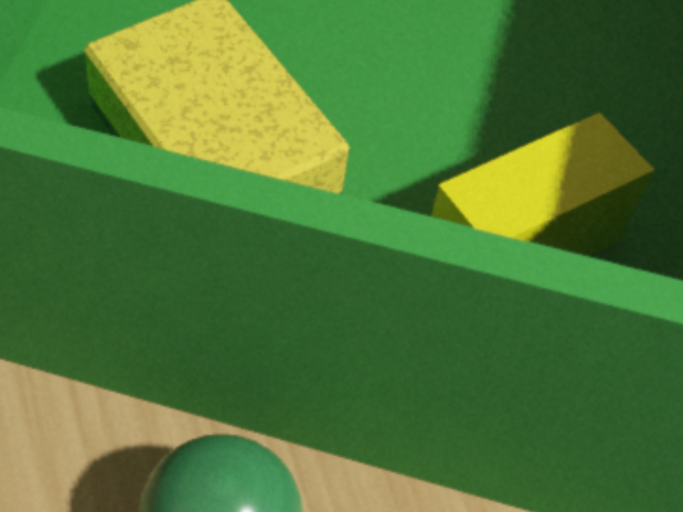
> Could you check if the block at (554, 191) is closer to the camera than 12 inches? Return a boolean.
False
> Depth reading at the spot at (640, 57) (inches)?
20.6
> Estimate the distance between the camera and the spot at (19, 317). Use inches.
15.2
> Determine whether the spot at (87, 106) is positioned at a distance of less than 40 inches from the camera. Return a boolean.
True
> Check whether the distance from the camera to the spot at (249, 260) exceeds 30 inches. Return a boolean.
False
